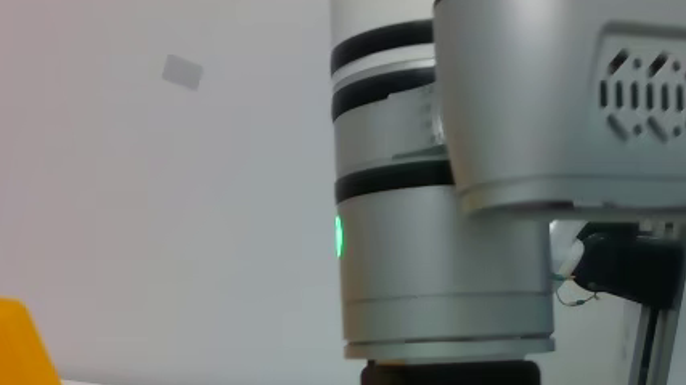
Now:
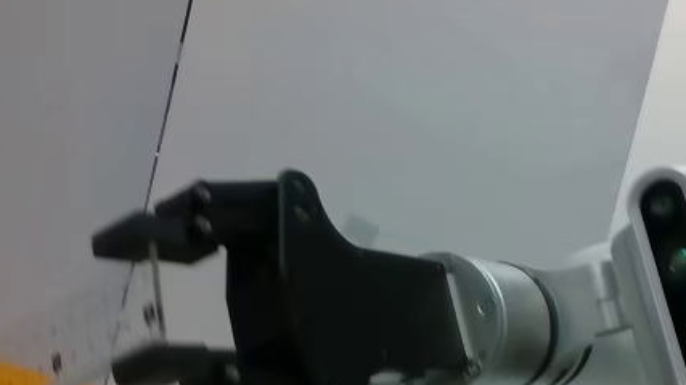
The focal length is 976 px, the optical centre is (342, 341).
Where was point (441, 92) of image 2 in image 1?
out of view
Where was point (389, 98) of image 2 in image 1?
out of view
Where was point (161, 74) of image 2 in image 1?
out of view
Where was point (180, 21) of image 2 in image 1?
out of view
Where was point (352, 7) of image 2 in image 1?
out of view
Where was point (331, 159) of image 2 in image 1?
out of view
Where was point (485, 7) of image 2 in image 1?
out of view
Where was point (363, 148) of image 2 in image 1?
out of view
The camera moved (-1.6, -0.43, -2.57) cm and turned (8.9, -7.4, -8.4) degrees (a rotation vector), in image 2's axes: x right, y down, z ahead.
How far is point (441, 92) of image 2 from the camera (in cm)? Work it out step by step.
Same point in image 1: out of view, so can't triangulate
Estimated depth ≈ 82.7 cm
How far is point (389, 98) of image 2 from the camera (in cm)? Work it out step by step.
Same point in image 1: out of view, so can't triangulate
Estimated depth ≈ 83.6 cm
